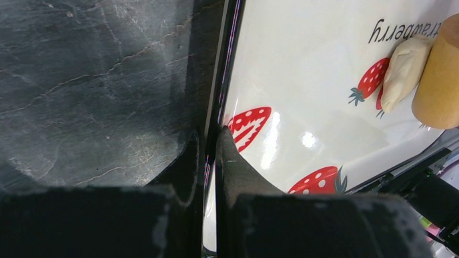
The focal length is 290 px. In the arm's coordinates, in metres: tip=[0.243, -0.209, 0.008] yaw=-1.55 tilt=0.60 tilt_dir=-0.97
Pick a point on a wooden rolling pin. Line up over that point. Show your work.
Wooden rolling pin: at (456, 79)
Spot straight below the gripper: (206, 129)
Gap right in the image ≈ 0.176 m
Gap up in the image ≈ 0.001 m
Image right, in the arm's axes = (cos(yaw), sin(yaw)) = (cos(-1.55), sin(-1.55)) = (0.021, -1.000)
Image up, in the arm's axes = (-sin(yaw), cos(yaw)) = (1.000, 0.021)
Move = gap right * image right + gap up * image up = 0.176 * (0.021, -1.000) + 0.001 * (1.000, 0.021) = (0.005, -0.176) m
Goal = tip + move = (0.243, -0.209) + (0.005, -0.176) = (0.248, -0.385) m
Length of the move = sqrt(0.005^2 + (-0.176)^2) = 0.176 m
Lined up before moving (within 0.02 m)? 0.176 >= 0.02, so no
